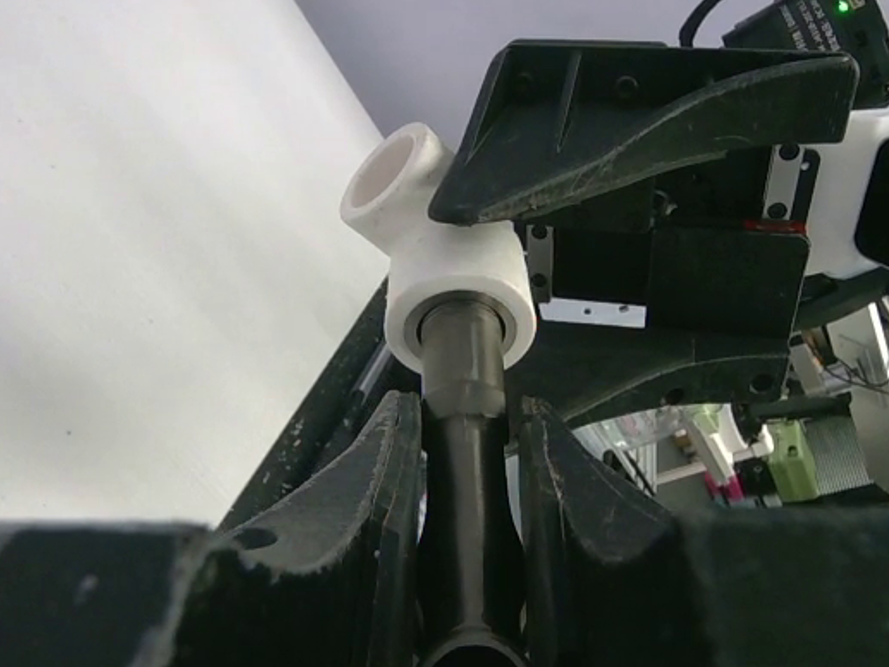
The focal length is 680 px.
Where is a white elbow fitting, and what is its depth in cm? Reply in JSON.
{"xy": [441, 263], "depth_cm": 16.0}
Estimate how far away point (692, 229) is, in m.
0.222
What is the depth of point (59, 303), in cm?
36.8
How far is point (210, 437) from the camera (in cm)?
42.2
